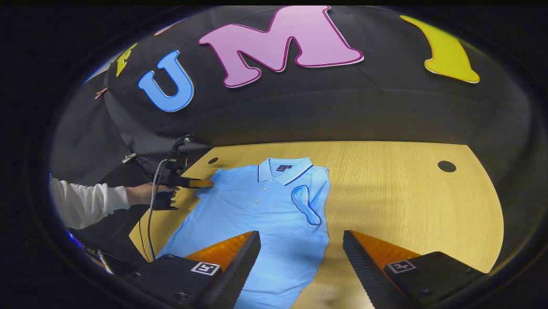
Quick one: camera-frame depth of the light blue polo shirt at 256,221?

The light blue polo shirt at 256,221 sits about 0.376 m away.

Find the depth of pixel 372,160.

Maybe 0.424 m.

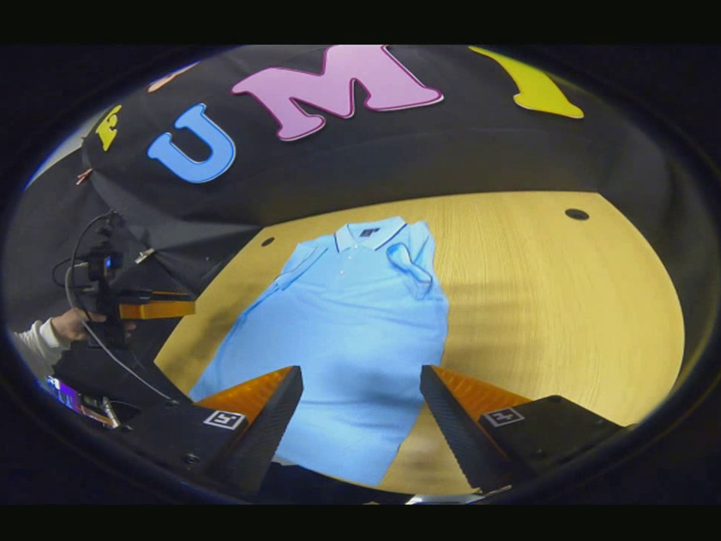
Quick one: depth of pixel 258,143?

Pixel 258,143 sits about 0.503 m away.

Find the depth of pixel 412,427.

Maybe 0.222 m.

